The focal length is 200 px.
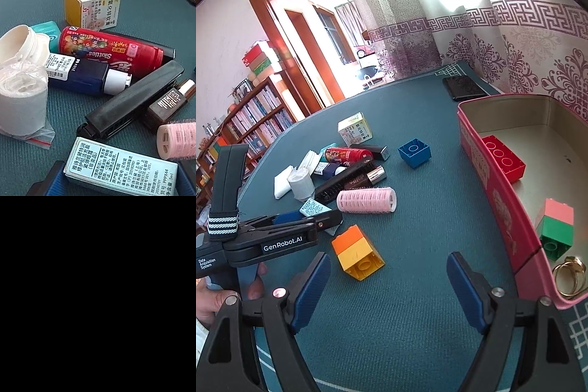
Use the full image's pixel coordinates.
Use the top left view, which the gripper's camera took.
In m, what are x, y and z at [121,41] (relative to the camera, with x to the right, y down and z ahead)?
(0.019, -0.047, 0.159)

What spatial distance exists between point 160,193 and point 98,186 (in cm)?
3.5

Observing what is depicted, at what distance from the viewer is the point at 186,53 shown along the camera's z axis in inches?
8.37

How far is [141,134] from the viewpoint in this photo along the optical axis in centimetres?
14.6

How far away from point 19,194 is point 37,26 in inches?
6.50

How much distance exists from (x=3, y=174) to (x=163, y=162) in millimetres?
108

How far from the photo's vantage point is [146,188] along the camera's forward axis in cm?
9.5

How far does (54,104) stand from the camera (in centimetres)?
15.8

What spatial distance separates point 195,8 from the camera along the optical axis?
30.2 centimetres

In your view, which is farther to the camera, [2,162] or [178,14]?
[178,14]

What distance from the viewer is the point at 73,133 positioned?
14.3 centimetres

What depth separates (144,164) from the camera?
0.104 metres

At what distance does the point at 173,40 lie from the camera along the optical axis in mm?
226

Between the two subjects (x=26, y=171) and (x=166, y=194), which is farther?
(x=26, y=171)

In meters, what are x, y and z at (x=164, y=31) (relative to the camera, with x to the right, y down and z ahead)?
(0.086, -0.090, 0.238)

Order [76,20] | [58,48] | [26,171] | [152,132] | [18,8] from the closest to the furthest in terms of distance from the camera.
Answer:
[26,171]
[152,132]
[58,48]
[76,20]
[18,8]

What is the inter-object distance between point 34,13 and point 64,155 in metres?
0.205
